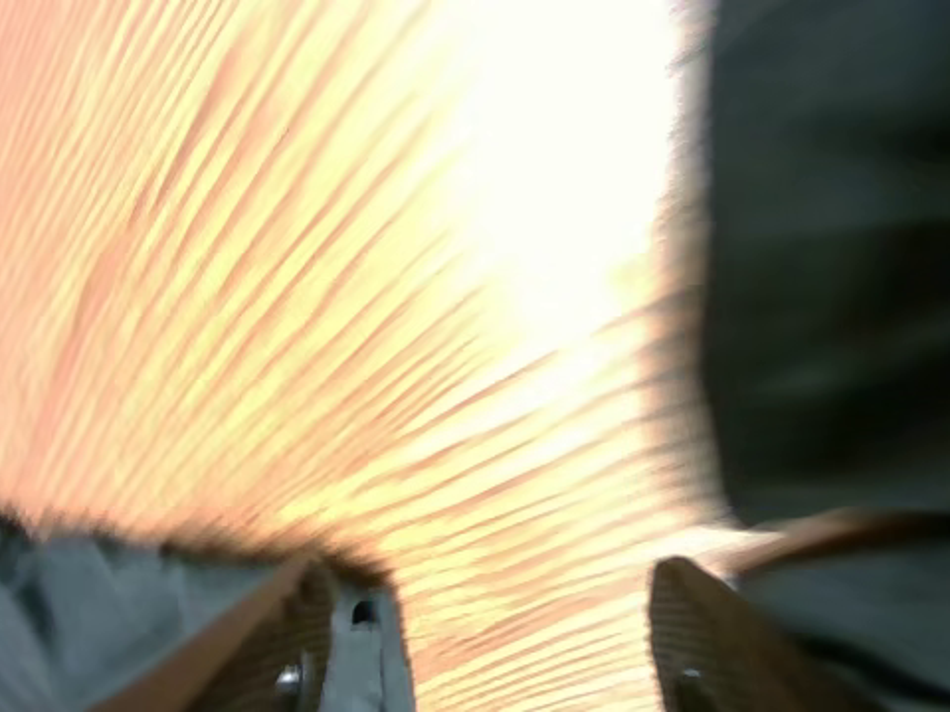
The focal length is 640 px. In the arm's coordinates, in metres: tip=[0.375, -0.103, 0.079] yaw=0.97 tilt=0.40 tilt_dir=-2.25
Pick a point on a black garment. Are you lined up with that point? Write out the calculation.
Black garment: at (915, 329)
Going straight down, the gripper lands at: (620, 369)
Error right in the image ≈ 0.062 m
Error up in the image ≈ 0.022 m
Image right, in the arm's axes = (cos(yaw), sin(yaw)) = (cos(0.97), sin(0.97)) = (0.565, 0.825)
Image up, in the arm's axes = (-sin(yaw), cos(yaw)) = (-0.825, 0.565)
Move = error right × image right + error up × image up = 0.062 × (0.565, 0.825) + 0.022 × (-0.825, 0.565) = (0.017, 0.064) m
New position = tip + move = (0.375, -0.103) + (0.017, 0.064) = (0.392, -0.039) m
Distance to move = √(0.017² + 0.064²) = 0.066 m
Lined up (within 0.02 m)? 0.066 ≥ 0.02, so no
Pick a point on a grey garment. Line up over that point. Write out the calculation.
Grey garment: at (16, 623)
Going straight down, the gripper lands at: (620, 369)
Error right in the image ≈ -0.362 m
Error up in the image ≈ -0.245 m
Image right, in the arm's axes = (cos(yaw), sin(yaw)) = (cos(0.97), sin(0.97)) = (0.565, 0.825)
Image up, in the arm's axes = (-sin(yaw), cos(yaw)) = (-0.825, 0.565)
Move = error right × image right + error up × image up = -0.362 × (0.565, 0.825) + (-0.245) × (-0.825, 0.565) = (-0.002, -0.437) m
New position = tip + move = (0.375, -0.103) + (-0.002, -0.437) = (0.373, -0.540) m
Distance to move = √((-0.002)² + (-0.437)²) = 0.437 m
Lined up before the move (within 0.02 m)? 0.437 ≥ 0.02, so no
